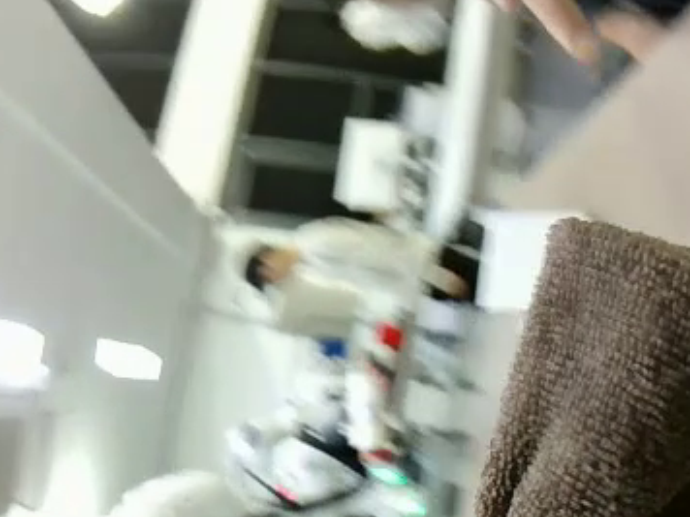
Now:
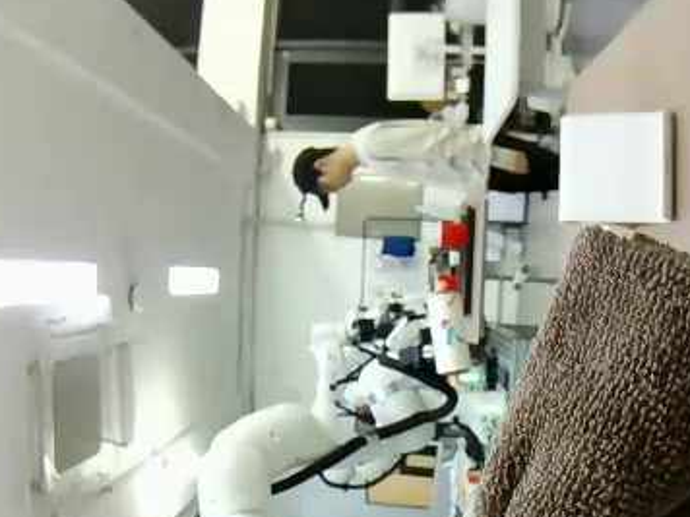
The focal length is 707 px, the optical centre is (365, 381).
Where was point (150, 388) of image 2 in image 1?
[69, 459]
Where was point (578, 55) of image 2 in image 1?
[527, 170]
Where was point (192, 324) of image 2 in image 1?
[118, 402]
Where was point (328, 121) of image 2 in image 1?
[276, 217]
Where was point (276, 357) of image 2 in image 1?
[198, 446]
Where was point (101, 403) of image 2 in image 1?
[21, 466]
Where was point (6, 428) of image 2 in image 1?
out of view
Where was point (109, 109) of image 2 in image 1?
[68, 176]
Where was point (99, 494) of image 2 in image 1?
out of view
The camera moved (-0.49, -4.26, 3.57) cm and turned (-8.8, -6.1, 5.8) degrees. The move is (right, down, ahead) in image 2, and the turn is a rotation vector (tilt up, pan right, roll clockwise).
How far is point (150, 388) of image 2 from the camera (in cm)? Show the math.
Match in image 1: (69, 459)
Lens distortion: too large to triangulate
Depth by eye ≈ 376.4 cm
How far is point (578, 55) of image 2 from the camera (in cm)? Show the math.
Match in image 1: (527, 170)
Lens distortion: too large to triangulate
Depth by eye ≈ 353.7 cm
